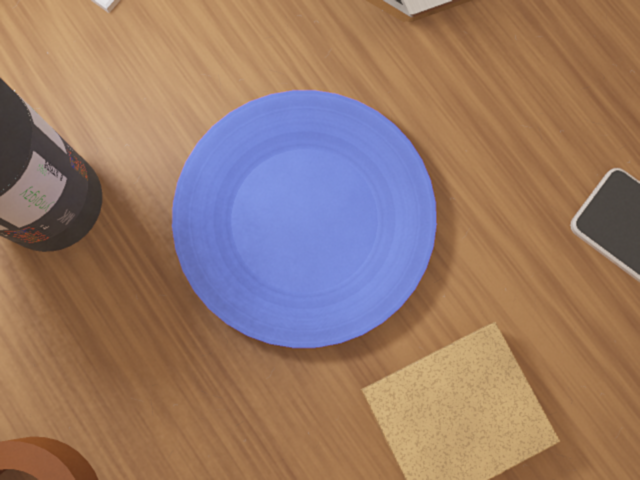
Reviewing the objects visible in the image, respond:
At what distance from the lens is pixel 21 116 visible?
447mm

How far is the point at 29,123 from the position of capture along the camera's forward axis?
18.10 inches

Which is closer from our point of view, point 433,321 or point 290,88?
point 433,321

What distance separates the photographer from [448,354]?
56.0 centimetres

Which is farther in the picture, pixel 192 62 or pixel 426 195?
pixel 192 62

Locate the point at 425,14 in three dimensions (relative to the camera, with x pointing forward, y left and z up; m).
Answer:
(0.639, -0.092, 0.196)

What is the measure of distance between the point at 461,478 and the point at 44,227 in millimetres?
359

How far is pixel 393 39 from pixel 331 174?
0.135 meters

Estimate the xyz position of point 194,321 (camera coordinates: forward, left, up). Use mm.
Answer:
(594, 101, -66)

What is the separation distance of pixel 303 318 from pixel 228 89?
0.685 feet

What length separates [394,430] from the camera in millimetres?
549

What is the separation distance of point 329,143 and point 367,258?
4.02 inches

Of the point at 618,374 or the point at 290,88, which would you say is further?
the point at 290,88

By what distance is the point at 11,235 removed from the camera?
539mm

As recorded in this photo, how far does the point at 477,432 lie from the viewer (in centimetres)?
54.9

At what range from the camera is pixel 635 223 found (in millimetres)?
603

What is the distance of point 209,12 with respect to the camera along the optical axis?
64.7cm
